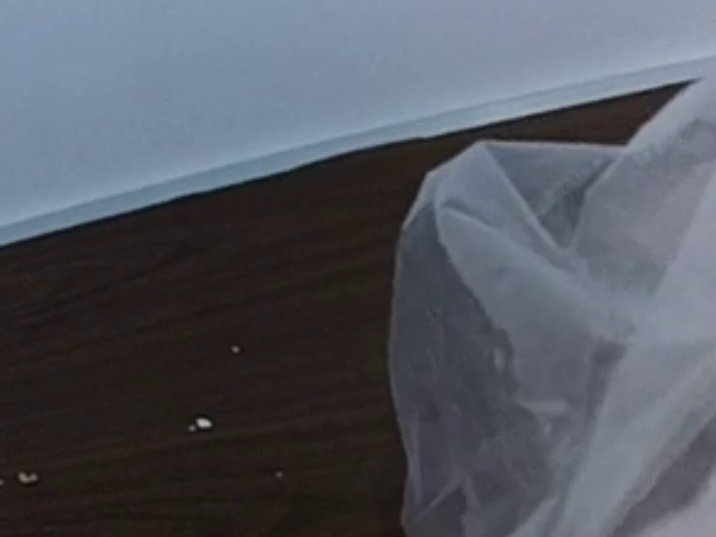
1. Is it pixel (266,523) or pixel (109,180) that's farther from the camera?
Pixel (109,180).
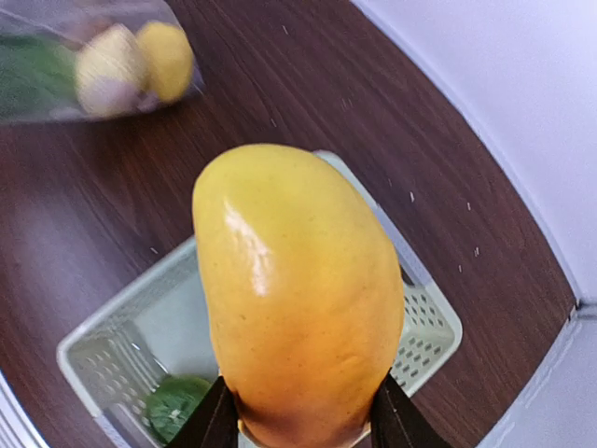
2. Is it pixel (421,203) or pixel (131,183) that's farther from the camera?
Pixel (421,203).
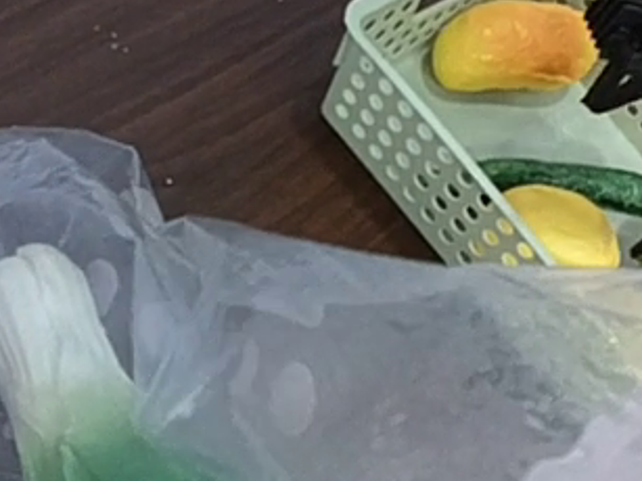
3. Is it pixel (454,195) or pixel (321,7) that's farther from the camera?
Pixel (321,7).
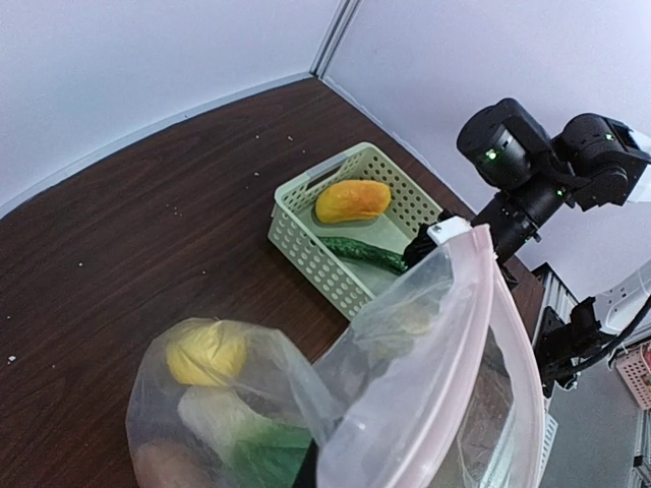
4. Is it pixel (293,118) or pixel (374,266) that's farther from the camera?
Pixel (293,118).
